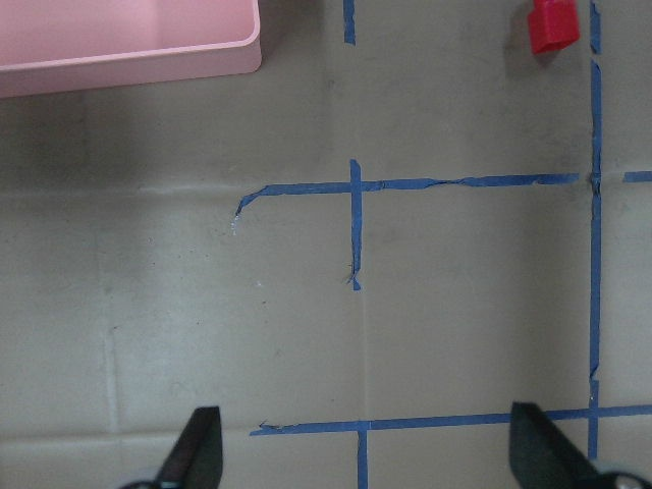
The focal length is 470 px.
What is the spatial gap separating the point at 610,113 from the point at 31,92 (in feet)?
1.789

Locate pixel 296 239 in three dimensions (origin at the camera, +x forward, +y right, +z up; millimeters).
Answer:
(463, -30, 5)

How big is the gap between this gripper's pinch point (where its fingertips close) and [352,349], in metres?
0.317

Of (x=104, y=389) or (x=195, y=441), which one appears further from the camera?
(x=104, y=389)

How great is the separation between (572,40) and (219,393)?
47.1cm

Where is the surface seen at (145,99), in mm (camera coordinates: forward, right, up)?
(447, -173, 137)

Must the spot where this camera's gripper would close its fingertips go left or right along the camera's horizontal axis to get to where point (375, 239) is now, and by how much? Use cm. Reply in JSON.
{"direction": "right", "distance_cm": 3.5}

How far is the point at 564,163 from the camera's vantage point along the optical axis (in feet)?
1.524

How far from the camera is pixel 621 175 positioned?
46.8 cm

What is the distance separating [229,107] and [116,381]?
291 millimetres

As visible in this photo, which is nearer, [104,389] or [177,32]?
[177,32]

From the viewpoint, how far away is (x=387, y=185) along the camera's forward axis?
46.1 cm

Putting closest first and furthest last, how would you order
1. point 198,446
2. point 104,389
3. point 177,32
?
1. point 198,446
2. point 177,32
3. point 104,389

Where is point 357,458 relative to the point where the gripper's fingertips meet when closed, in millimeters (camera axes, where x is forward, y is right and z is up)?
(324, 18, -161)

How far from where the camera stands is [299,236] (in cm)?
46.2

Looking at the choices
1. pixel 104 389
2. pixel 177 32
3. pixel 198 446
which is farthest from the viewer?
pixel 104 389

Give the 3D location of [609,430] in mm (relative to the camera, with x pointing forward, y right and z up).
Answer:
(490, 293, -193)

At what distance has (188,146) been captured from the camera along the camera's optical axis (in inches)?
17.78

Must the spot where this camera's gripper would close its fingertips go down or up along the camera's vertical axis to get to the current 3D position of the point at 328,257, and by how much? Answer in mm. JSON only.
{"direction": "up", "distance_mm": 45}

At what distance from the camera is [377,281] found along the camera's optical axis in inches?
18.45

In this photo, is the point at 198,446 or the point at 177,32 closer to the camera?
the point at 198,446

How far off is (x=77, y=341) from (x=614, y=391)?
54.5 cm

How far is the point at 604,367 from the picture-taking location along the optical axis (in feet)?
1.587

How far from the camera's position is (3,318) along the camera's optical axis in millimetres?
460

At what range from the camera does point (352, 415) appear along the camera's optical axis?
48.0 centimetres

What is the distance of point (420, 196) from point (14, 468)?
1.607 feet

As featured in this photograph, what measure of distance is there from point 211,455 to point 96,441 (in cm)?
41.8
